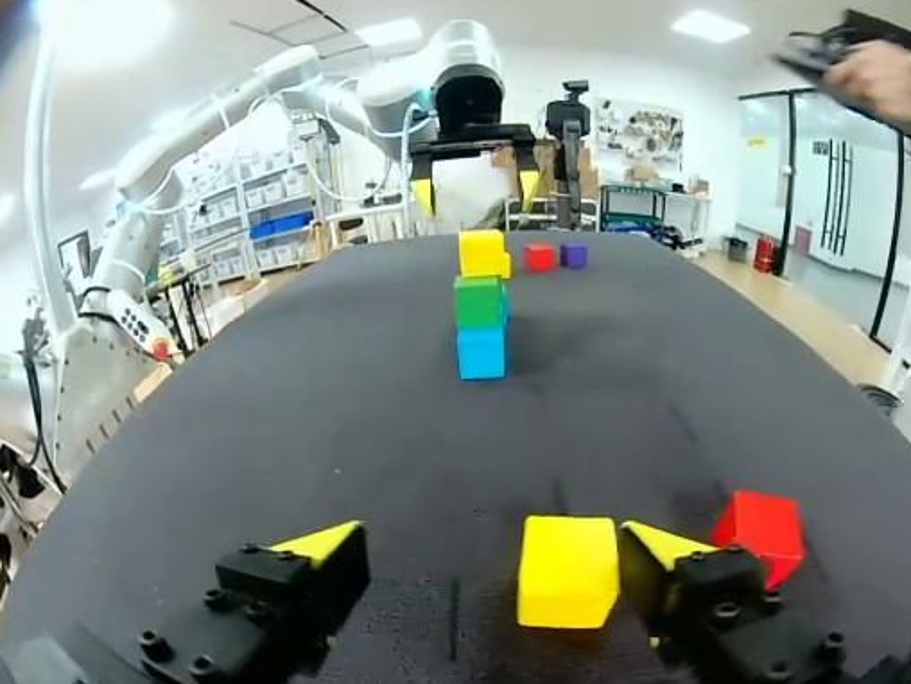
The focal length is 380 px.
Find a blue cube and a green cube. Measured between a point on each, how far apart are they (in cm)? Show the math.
Blue cube: at (477, 343), depth ≈ 24.4 cm
Green cube: at (477, 291), depth ≈ 24.3 cm
Difference across the image ≈ 3.5 cm
Depth difference = 24.4 − 24.3 = 0.1 cm
Total distance = √(difference across the image² + depth difference²) = √(3.5² + 0.1²) = 3.5 cm
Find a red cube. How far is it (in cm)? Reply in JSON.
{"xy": [759, 523], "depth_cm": 10.9}
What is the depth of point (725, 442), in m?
0.190
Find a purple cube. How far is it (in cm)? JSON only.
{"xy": [572, 250], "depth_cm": 48.6}
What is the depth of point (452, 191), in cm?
384.1
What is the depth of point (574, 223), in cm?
253.3
